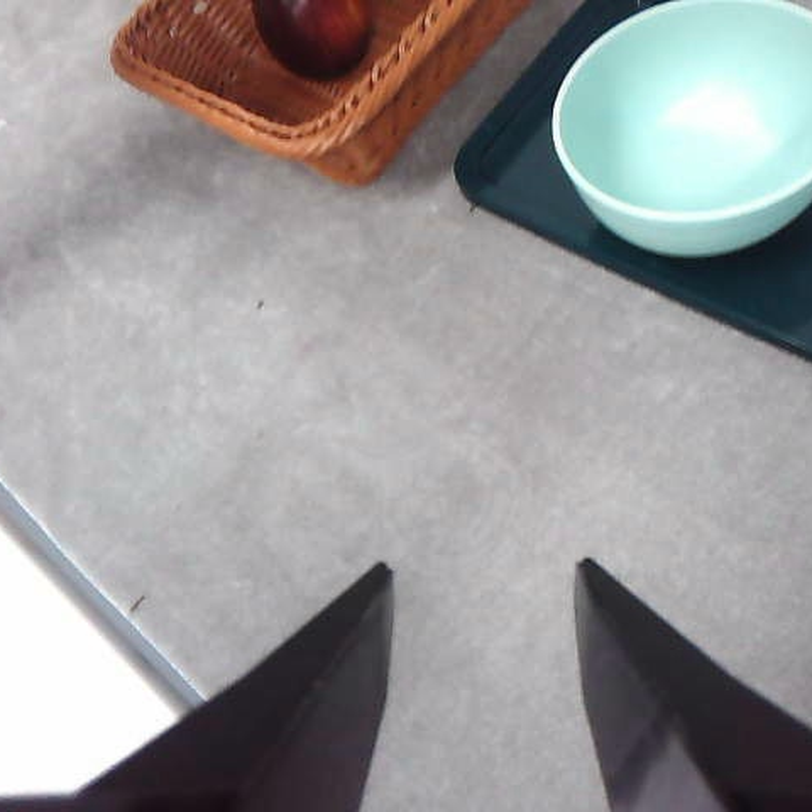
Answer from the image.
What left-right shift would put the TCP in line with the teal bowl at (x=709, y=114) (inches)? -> 4.2 in right.
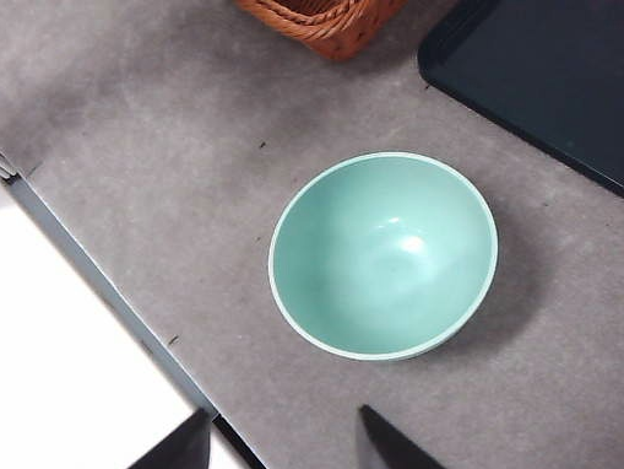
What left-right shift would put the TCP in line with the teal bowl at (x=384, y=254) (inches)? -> 2.5 in right.
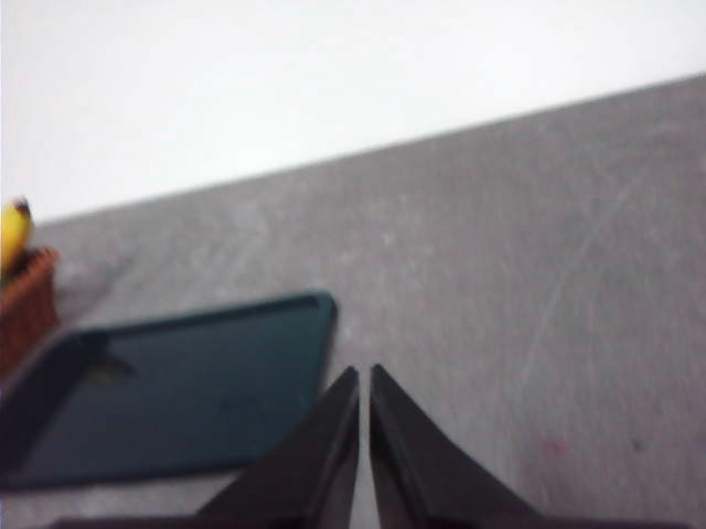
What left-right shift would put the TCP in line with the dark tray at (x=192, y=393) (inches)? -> 4.7 in left.
